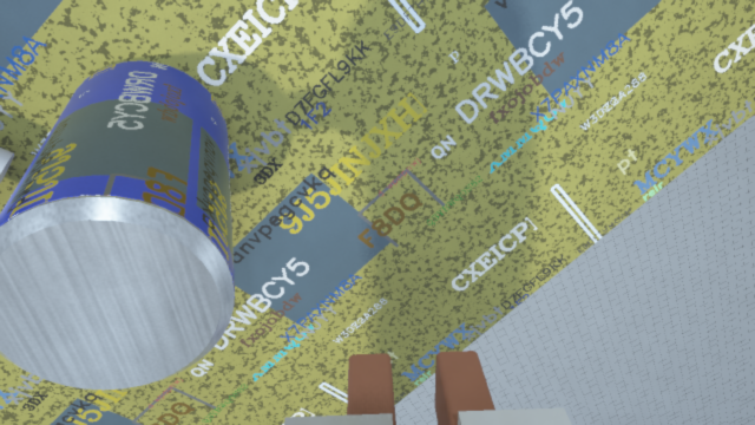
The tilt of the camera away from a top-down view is 34 degrees.
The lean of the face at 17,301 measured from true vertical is 90 degrees.
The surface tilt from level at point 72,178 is 90 degrees.
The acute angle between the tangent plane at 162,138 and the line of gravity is 0 degrees.
